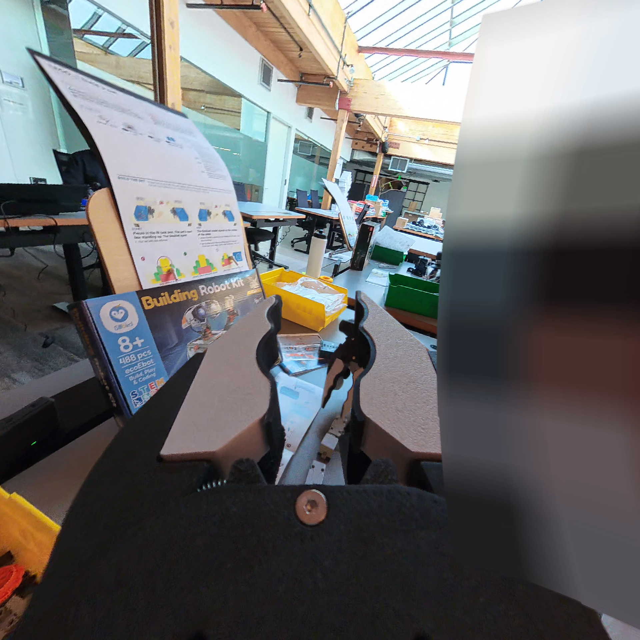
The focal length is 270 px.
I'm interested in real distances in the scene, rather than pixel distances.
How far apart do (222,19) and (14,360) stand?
562.6 centimetres

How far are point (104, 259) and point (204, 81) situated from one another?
223.93 inches

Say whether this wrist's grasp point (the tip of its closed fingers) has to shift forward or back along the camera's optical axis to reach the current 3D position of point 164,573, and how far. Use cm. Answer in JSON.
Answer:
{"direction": "back", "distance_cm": 11.0}

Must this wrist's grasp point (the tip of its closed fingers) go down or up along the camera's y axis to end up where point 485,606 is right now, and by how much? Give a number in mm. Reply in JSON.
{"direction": "down", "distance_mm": 56}

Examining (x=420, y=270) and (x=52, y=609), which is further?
(x=420, y=270)

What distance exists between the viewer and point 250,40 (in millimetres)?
4728

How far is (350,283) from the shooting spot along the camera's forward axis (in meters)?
1.35

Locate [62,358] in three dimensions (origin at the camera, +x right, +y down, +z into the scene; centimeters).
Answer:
(-141.5, 21.2, 147.8)

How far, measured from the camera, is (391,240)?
1.88 metres

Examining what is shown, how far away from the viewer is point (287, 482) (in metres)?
0.41

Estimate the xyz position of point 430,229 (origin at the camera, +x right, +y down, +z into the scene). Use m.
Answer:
(1.773, -1.451, 4.321)

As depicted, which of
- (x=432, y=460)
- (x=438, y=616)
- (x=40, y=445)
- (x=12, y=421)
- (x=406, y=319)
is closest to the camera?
(x=438, y=616)

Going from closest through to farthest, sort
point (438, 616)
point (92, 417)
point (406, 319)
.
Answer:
point (438, 616) → point (92, 417) → point (406, 319)

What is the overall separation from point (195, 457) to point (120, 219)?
0.50m

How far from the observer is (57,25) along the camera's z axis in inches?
114.58

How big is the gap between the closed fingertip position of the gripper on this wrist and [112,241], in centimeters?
43.4

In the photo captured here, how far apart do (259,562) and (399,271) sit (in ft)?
6.04

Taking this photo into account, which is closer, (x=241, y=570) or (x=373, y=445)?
(x=241, y=570)

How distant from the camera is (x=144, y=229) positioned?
1.509ft

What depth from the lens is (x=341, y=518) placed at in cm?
4.9

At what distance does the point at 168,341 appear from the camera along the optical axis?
416 mm

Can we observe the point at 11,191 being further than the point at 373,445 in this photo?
Yes

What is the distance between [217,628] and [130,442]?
44mm

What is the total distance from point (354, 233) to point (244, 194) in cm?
243.1

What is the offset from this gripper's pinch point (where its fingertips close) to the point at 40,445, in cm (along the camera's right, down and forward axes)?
(-39.7, 19.3, 23.0)

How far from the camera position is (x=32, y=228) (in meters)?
1.29

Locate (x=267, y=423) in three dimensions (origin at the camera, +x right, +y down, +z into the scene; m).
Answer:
(-0.014, 0.028, 0.071)
